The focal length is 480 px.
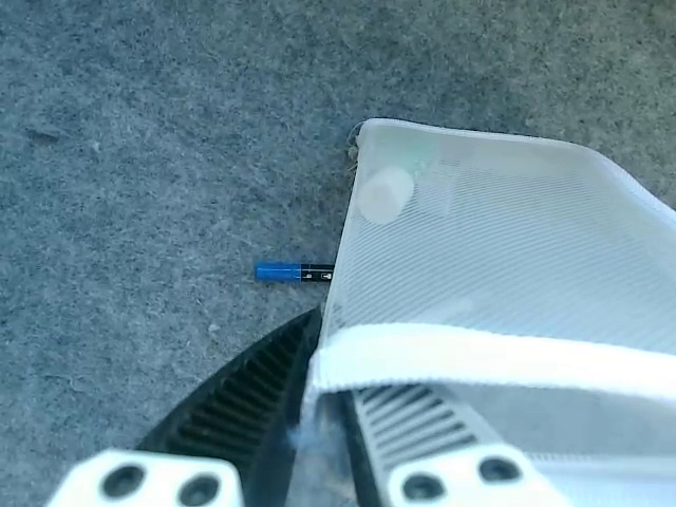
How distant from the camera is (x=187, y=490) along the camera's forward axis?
2.84 inches

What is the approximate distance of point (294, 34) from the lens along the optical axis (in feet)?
0.86

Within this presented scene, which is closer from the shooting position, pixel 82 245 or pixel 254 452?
pixel 254 452

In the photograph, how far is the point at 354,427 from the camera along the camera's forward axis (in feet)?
0.31

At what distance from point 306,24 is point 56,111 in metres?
0.14

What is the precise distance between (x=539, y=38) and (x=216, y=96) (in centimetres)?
18.7

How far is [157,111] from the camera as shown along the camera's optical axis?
255 mm

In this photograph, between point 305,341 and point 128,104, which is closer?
point 305,341

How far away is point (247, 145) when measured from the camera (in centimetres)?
26.1

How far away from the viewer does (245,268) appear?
10.41 inches

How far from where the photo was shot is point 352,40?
265 mm

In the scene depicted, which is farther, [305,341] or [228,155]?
[228,155]

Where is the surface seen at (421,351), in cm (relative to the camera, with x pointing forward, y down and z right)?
(10.7, 2.3, 2.0)

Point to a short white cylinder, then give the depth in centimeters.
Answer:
(386, 195), 25.4 centimeters

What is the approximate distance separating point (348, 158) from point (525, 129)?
0.347 feet

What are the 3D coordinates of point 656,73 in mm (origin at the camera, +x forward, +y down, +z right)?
(286, -107, 193)

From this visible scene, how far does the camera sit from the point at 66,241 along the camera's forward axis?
0.829 ft

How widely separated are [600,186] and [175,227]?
237 mm
